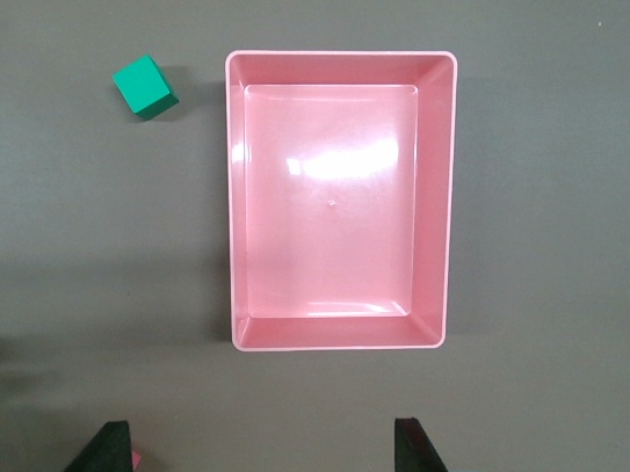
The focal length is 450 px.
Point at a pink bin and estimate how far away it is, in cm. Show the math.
Location: (232, 203)
Edges: (341, 52), (341, 348)
Span in pixels = 348 − 52 = 296 px
Actual span ≈ 31.9 cm
Distance = focal length × actual span / span in pixels = 450 × 31.9 / 296 = 48.5 cm
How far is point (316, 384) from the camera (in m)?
0.613
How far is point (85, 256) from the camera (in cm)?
57.9
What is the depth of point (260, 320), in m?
0.589
